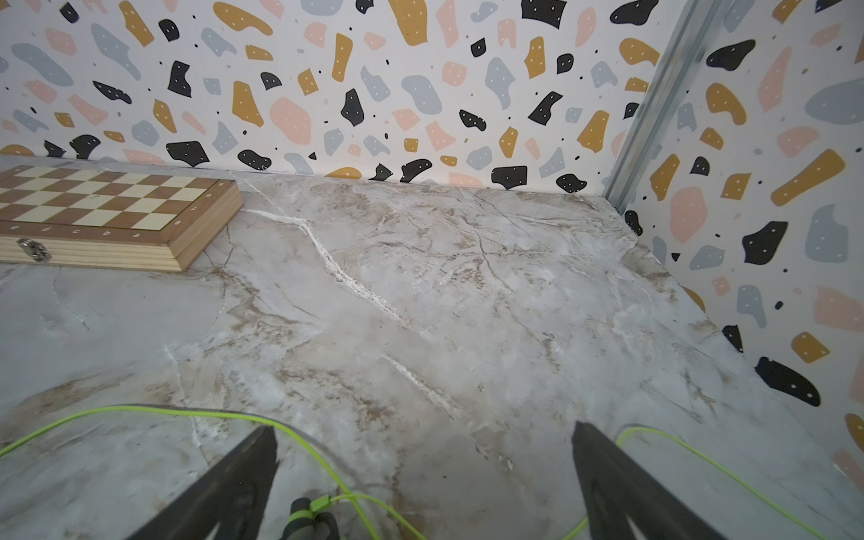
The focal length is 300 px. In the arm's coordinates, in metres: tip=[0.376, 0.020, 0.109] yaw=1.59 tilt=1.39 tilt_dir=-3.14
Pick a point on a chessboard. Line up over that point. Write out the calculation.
Chessboard: at (91, 218)
Spot straight below the gripper: (412, 538)
Error right in the picture ~ -0.305 m
Error up in the picture ~ 0.200 m
Picture right, in the arm's axes = (cos(yaw), sin(yaw)) = (cos(1.59), sin(1.59)) = (-0.019, 1.000)
Picture up, in the arm's axes = (-sin(yaw), cos(yaw)) = (-1.000, -0.019)
Move = error right * picture right + error up * picture up = -0.305 * (-0.019, 1.000) + 0.200 * (-1.000, -0.019) = (-0.194, -0.309) m
Goal = tip + move = (0.376, 0.020) + (-0.194, -0.309) = (0.182, -0.289) m
Length of the move = sqrt((-0.194)**2 + (-0.309)**2) = 0.365 m
Lined up before moving (within 0.02 m)? 0.365 >= 0.02, so no
